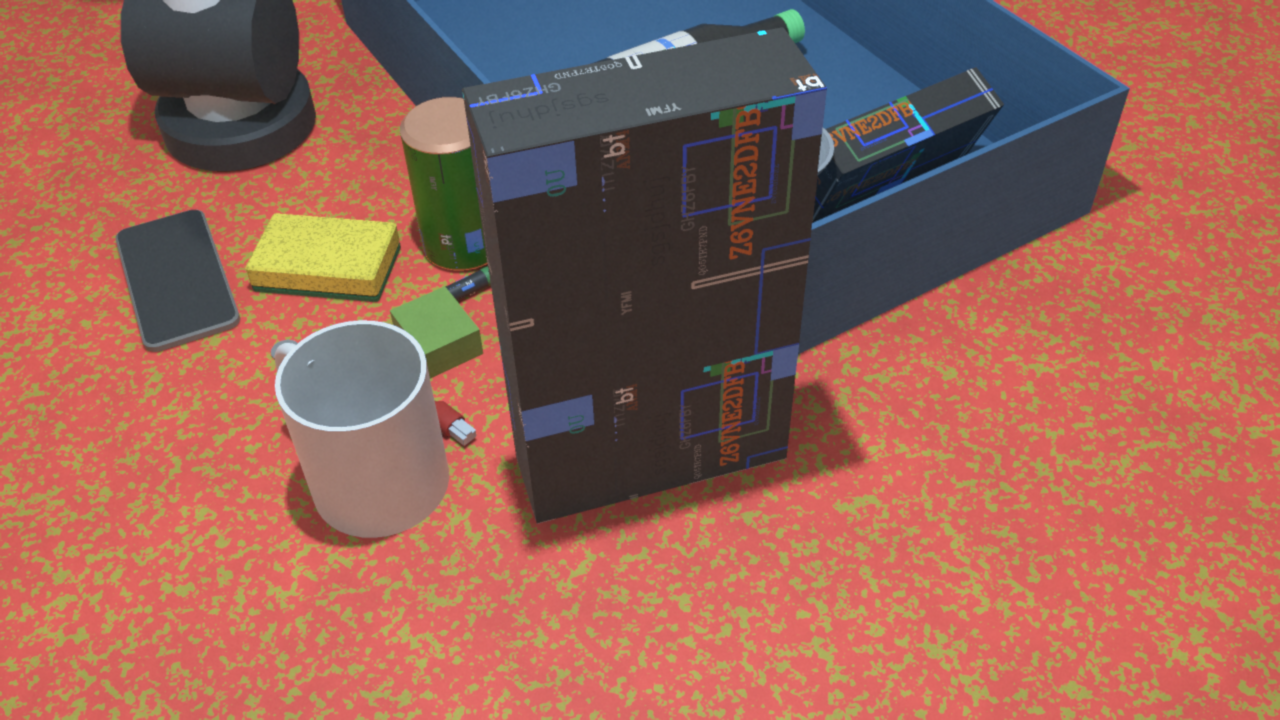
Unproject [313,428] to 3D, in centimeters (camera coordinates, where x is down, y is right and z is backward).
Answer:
(4.0, -19.1, -72.1)

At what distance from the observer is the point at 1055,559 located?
776mm

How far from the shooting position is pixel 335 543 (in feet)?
2.606

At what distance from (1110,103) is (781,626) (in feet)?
1.539

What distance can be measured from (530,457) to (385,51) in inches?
21.29

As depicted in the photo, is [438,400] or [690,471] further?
[438,400]

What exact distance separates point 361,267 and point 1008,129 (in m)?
0.546

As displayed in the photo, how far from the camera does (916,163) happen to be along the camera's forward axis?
972 millimetres

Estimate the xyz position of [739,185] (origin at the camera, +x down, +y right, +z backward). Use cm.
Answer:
(-9.1, 5.2, -64.6)

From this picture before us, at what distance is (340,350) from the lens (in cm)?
79.1

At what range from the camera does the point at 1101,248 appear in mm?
973

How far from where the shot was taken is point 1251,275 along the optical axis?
94.9cm

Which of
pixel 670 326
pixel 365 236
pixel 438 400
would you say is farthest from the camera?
pixel 365 236

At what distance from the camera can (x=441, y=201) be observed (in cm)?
91.3

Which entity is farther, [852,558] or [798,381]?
[798,381]

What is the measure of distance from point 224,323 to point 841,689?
522mm

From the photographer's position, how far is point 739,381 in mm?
760

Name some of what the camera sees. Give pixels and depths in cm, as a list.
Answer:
- can (444, 184): 90.1 cm
- phone (176, 280): 95.5 cm
